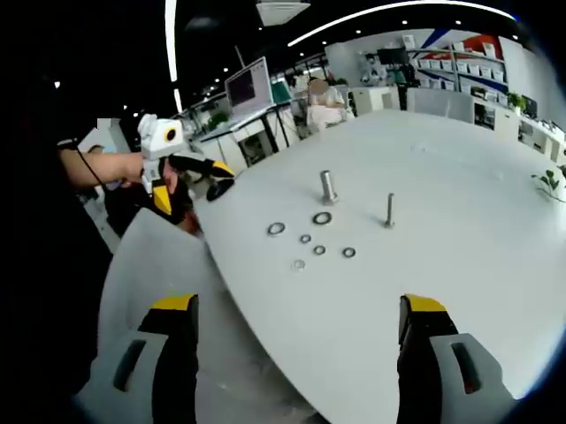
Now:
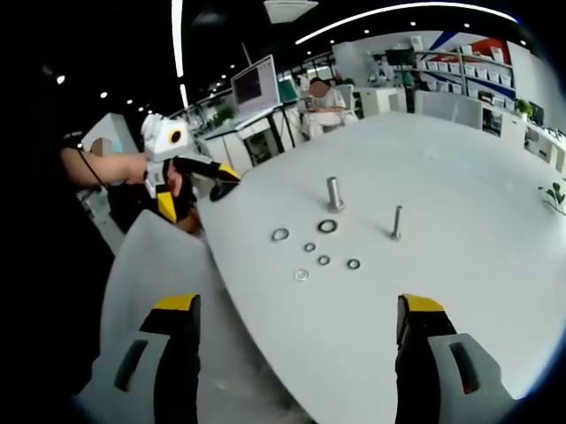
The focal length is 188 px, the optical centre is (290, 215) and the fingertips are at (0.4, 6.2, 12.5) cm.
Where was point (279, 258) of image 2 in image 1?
[276, 251]
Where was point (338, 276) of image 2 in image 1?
[334, 266]
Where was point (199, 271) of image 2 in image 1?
[197, 268]
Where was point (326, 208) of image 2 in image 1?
[321, 201]
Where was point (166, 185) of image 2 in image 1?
[162, 180]
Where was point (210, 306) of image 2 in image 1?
[209, 305]
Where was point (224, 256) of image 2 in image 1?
[221, 253]
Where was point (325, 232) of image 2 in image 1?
[320, 224]
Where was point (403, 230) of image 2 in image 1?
[396, 219]
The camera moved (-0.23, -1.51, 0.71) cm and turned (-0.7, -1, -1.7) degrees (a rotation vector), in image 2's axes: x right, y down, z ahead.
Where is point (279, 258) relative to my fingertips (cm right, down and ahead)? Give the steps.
Same point in image 1: (276, 251)
Lens distortion: small
Corrected for the turn = (276, 251) rotated by (0.7, 1, 1.7) degrees = (278, 248)
Shift in y = 248 - 258 = -10 px
Pixels from centre = 248 - 215 = 33 px
Depth = (focal length × move down - pixels from centre × move ahead) / shift = (188 × (-1.51) - 33 × 0.71) / (-10) = (-283.88 - 23.43) / (-10) = -307.31 / (-10) = 30.7 cm
Right of the camera = (x - centre x) × depth / focal length = (279 - 290) × 30.7 / 188 = -1.8 cm
Down from the camera = (y - centre y) × depth / focal length = (258 - 215) × 30.7 / 188 = 7.0 cm
From the fingertips = (right, down, depth) - fingertips = (-1.8, 7.0, 30.7) - (0.4, 6.2, 12.5) = (-2.2, 0.8, 18.2) cm
Would closing now pinch that exact spot? no
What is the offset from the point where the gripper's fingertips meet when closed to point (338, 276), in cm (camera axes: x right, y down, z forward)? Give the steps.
Same point in image 1: (334, 266)
Lens distortion: too large to triangulate
Depth ≈ 24.1 cm
Right of the camera ≈ 6.6 cm
Down from the camera ≈ 8.3 cm
From the fingertips = (right, down, depth) - fingertips = (6.6, 8.3, 24.1) - (0.4, 6.2, 12.5) = (6.2, 2.1, 11.6) cm
Would closing now pinch that exact spot? no
